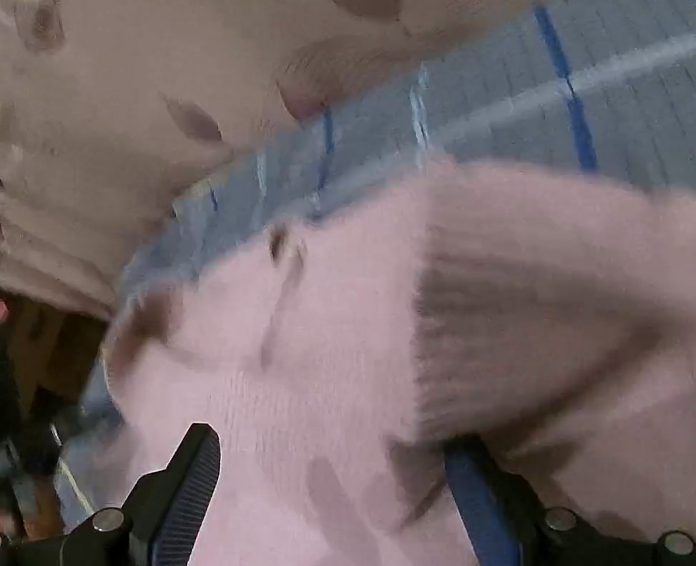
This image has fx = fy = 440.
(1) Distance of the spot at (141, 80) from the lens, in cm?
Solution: 40.3 centimeters
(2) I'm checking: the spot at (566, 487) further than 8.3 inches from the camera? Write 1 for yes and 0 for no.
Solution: 0
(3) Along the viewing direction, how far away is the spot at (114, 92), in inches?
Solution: 16.6 inches
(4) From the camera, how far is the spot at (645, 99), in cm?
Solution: 16.2 centimeters
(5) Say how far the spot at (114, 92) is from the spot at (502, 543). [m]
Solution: 0.534 meters
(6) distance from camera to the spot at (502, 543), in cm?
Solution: 7.0 centimeters
